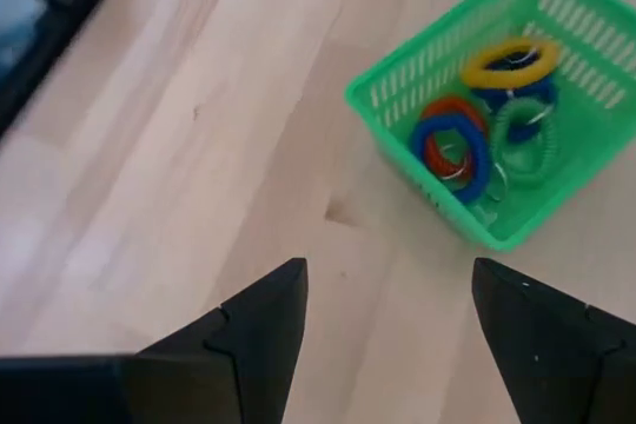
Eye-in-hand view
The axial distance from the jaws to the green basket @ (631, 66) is 12.9 centimeters.
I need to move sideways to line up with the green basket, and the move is 14.0 centimeters right.
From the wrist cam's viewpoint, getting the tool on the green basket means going up.
